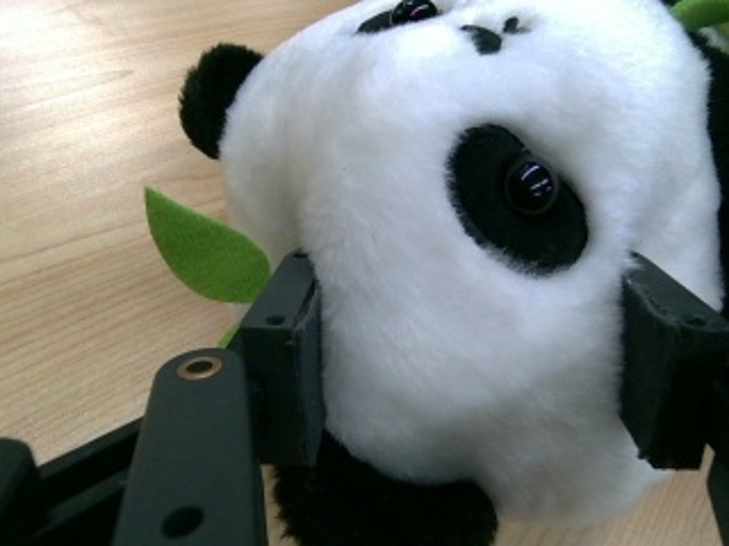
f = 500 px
Depth estimate for the spot at (641, 92), please. I need it in inches. A rough figure will do.
I'd say 3 inches.
How much distance separates the camera from the spot at (481, 73) (inches)? A rough figure will do.
3 inches.
What's the depth to the spot at (333, 337) (inches)? A rough figure will do.
Around 3 inches.
Is the distance from the camera to the spot at (345, 435) greater than the distance to the spot at (33, 353)?
No.
camera distance: the spot at (192, 235) less than the spot at (520, 267)?
No.
How far do you reckon the spot at (192, 235) is from the spot at (481, 73) (inches)? A rough figure will do.
roughly 3 inches
